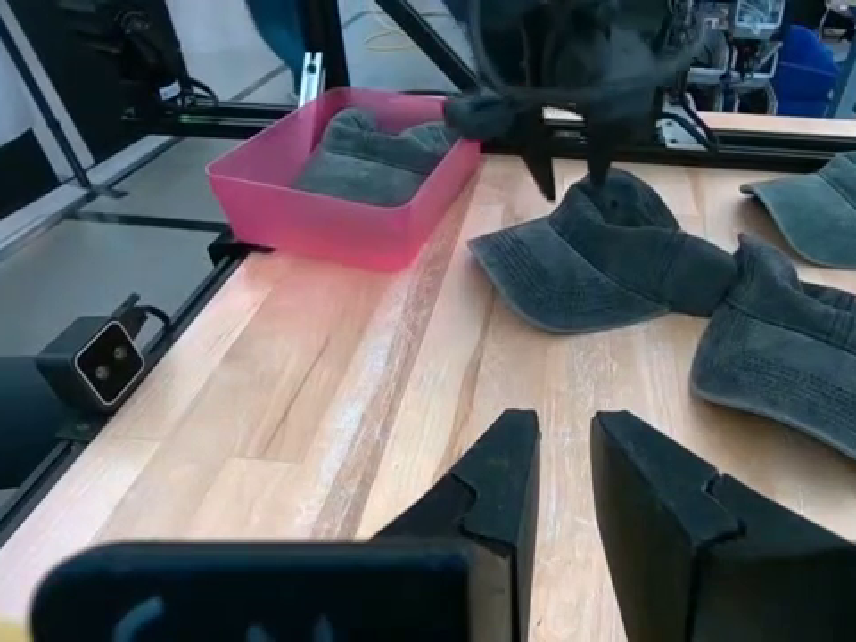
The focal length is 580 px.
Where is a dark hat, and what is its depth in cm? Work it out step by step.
Location: (594, 268)
Endpoints: (520, 315), (679, 229)
Size in the image = √((679 - 520)² + (315 - 229)²) = 181 px
Real size ≈ 14.1 cm
Distance from the camera = focal length × real size / size in the image = 580 × 14.1 / 181 = 45.2 cm
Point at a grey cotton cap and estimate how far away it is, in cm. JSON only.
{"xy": [368, 168], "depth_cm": 59.1}
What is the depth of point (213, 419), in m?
0.37
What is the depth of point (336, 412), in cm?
37.9
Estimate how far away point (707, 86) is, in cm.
209.8
